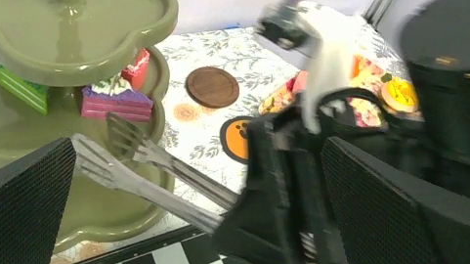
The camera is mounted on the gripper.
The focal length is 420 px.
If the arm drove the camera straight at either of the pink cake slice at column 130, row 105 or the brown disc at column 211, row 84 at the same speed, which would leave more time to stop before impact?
the brown disc
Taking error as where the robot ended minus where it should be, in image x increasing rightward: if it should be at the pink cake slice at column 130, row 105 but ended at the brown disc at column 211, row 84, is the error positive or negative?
positive
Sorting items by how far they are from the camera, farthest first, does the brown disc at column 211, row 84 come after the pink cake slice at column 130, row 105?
no
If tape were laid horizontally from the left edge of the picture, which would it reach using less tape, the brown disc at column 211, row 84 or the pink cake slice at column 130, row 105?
the pink cake slice
